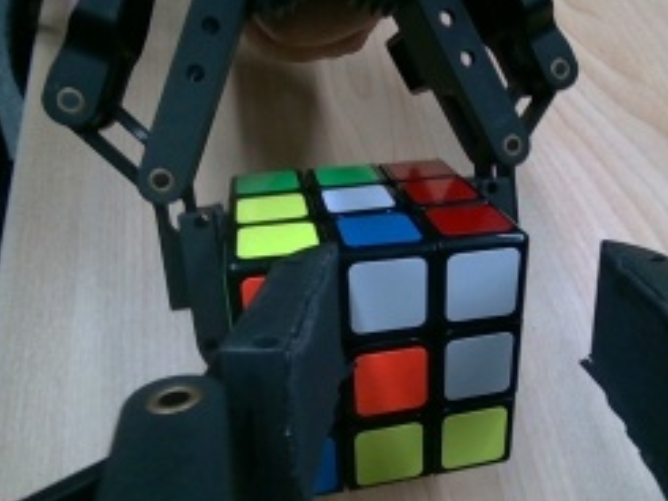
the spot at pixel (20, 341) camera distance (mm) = 179
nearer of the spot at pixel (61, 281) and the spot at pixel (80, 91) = spot at pixel (80, 91)
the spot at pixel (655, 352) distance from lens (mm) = 77
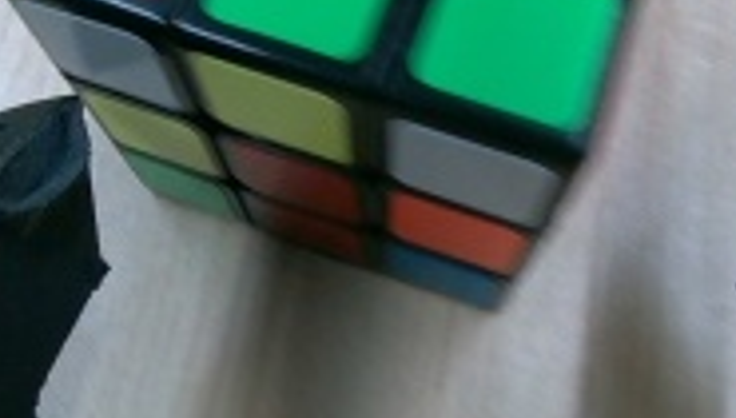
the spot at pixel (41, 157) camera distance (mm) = 80
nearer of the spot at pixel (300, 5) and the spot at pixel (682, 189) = spot at pixel (300, 5)
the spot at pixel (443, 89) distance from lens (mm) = 72
